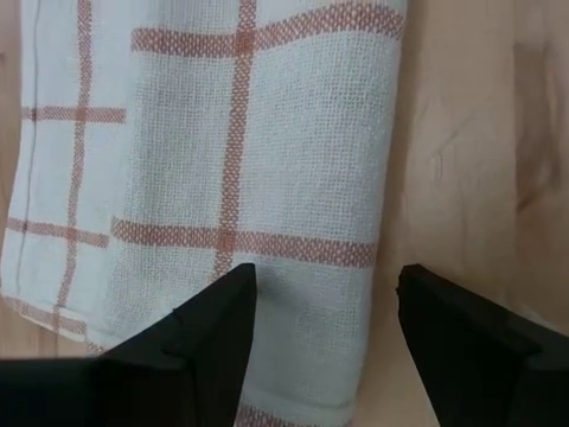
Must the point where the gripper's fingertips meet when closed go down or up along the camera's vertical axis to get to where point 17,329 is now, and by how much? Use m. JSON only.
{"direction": "down", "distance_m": 0.044}

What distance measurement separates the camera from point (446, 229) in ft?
0.330

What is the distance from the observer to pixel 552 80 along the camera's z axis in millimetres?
89

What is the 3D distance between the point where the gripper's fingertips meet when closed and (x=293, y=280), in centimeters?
1.1

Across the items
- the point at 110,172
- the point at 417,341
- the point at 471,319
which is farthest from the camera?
the point at 110,172

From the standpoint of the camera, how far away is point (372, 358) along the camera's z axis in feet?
0.360

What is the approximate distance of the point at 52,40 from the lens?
0.173m

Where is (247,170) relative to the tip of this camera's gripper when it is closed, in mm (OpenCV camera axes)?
(-25, -33, 8)

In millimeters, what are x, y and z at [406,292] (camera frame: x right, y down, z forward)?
(31, 20, 98)

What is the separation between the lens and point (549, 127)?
89 millimetres

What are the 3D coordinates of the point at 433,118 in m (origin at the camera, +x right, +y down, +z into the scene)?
(0.041, -0.026, 0.103)

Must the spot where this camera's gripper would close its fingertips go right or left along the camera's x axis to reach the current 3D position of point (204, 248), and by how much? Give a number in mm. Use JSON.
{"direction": "left", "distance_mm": 39}

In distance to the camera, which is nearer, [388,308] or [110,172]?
[388,308]

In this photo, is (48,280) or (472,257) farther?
(48,280)

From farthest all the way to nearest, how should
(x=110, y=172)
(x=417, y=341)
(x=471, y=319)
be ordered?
(x=110, y=172), (x=417, y=341), (x=471, y=319)

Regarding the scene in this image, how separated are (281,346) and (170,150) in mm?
72

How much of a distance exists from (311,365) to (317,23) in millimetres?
93

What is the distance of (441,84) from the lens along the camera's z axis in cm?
10.2

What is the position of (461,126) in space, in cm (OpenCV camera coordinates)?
(4.7, -2.3, 10.0)

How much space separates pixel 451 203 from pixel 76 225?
14.8 cm

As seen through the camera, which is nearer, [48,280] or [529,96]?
[529,96]

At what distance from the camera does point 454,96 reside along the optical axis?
101mm

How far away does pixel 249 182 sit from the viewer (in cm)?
11.6

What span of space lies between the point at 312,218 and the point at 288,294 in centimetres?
2.3

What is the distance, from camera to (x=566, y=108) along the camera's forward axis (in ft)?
0.286

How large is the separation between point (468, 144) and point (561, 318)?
0.155 feet

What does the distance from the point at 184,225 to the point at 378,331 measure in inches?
2.72
